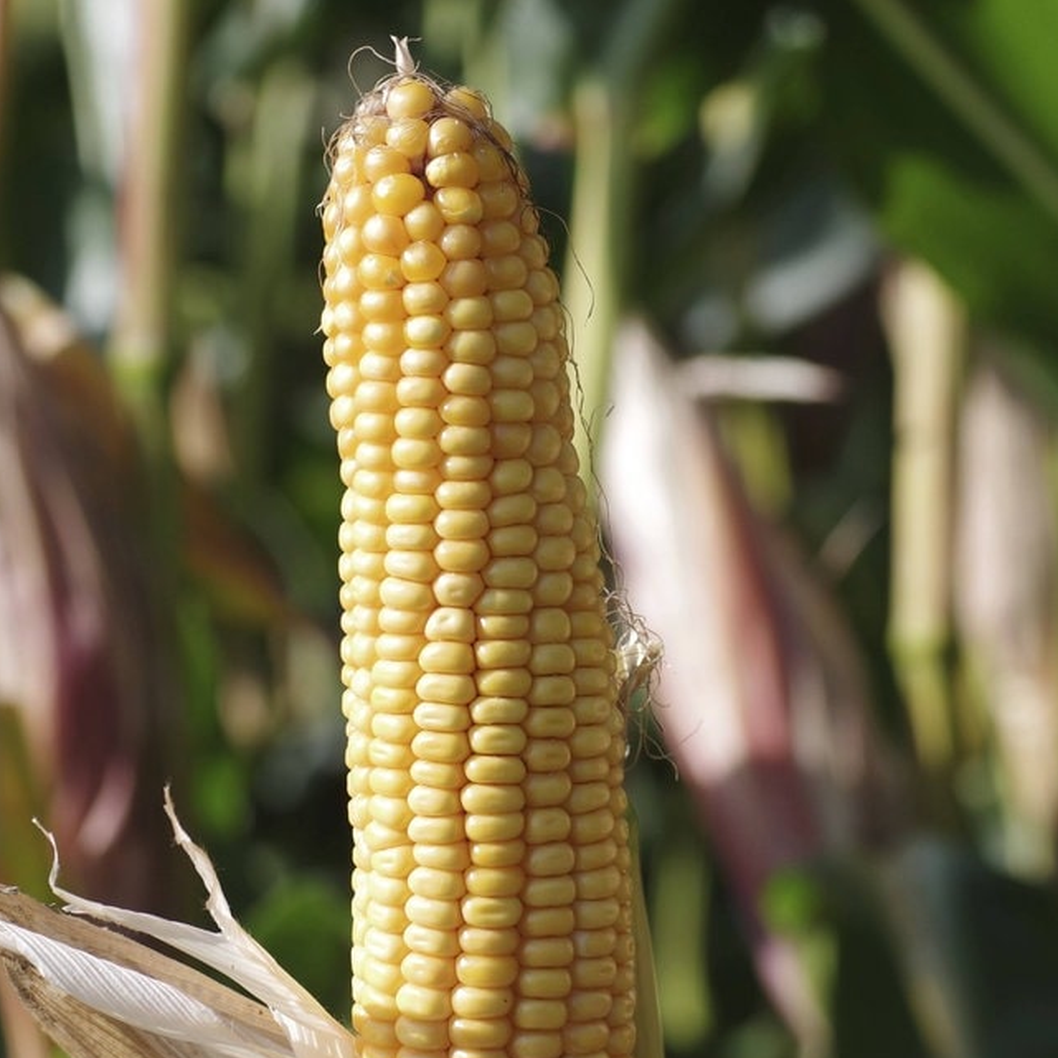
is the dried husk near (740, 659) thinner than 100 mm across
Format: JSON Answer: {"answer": true}
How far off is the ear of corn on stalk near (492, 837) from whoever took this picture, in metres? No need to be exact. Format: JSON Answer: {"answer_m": 0.45}
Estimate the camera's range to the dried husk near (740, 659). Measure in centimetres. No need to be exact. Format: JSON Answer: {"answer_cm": 79}
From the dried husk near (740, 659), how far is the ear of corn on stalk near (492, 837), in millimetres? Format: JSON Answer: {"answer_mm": 352}
